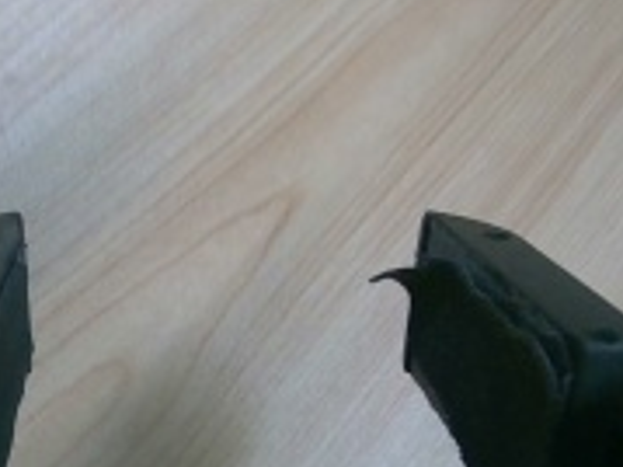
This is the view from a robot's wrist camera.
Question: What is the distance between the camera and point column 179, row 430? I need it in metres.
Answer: Its depth is about 0.13 m.

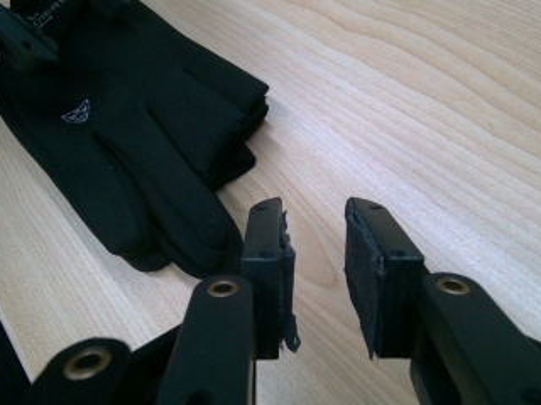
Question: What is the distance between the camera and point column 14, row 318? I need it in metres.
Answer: Its depth is about 0.17 m.

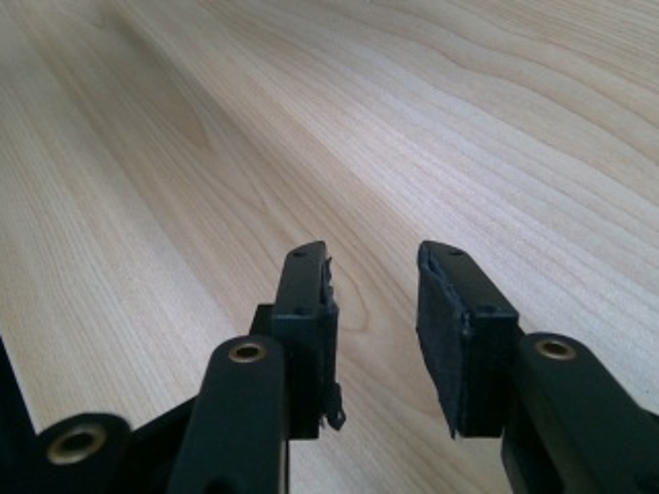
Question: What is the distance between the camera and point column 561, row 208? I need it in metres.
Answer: Its depth is about 0.16 m.

